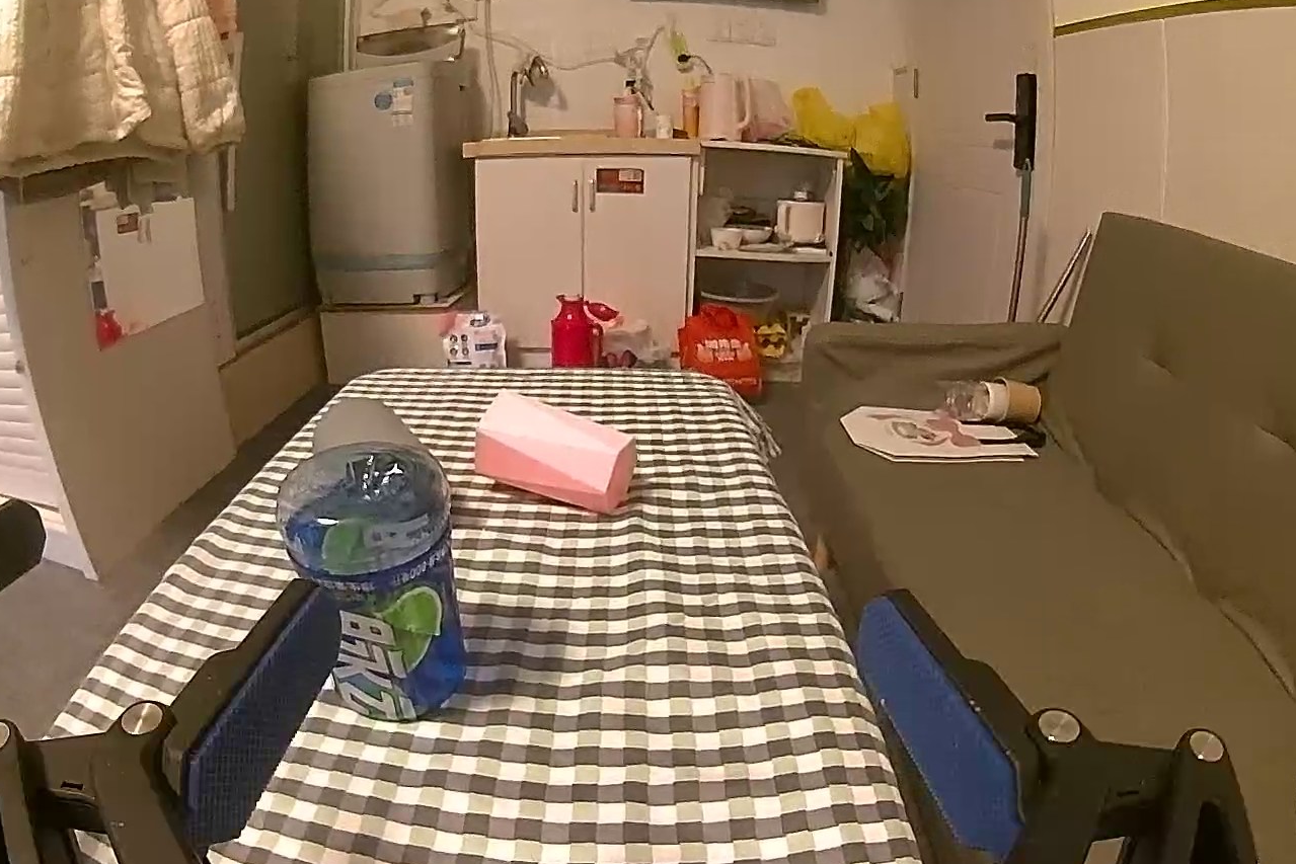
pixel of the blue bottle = column 379, row 583
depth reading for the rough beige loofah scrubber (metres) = not in this picture
